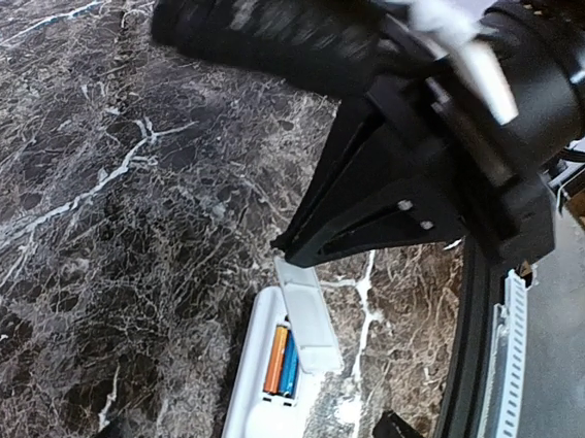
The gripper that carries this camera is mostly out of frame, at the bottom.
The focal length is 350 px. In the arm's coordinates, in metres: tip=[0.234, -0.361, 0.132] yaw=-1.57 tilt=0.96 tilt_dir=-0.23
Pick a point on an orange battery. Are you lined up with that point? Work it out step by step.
Orange battery: pixel (274, 366)
Where the gripper would land if lowered straight down: (192, 430)
Gap right in the image ~ 0.046 m
Gap up in the image ~ 0.040 m
Image right, in the arm's axes = (cos(yaw), sin(yaw)) = (cos(-1.57), sin(-1.57)) = (0.001, -1.000)
Image up, in the arm's axes = (-sin(yaw), cos(yaw)) = (1.000, 0.001)
Move = gap right * image right + gap up * image up = 0.046 * (0.001, -1.000) + 0.040 * (1.000, 0.001) = (0.040, -0.046) m
Goal = tip + move = (0.234, -0.361) + (0.040, -0.046) = (0.274, -0.407) m
Length of the move = sqrt(0.040**2 + (-0.046)**2) = 0.061 m
Lined up (within 0.02 m)? 0.061 >= 0.02, so no
